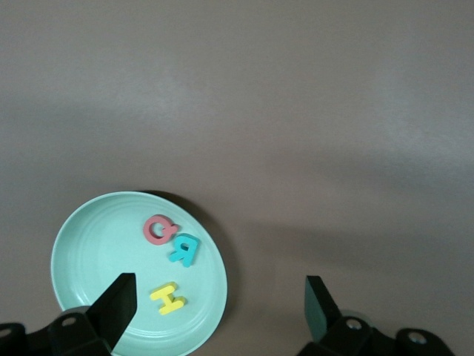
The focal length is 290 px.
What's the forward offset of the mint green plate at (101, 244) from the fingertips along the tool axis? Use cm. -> 16.4 centimeters
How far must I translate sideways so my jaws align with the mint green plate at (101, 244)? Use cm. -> 15.0 centimeters left
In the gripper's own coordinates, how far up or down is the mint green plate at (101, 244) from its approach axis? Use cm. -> 2.5 centimeters down
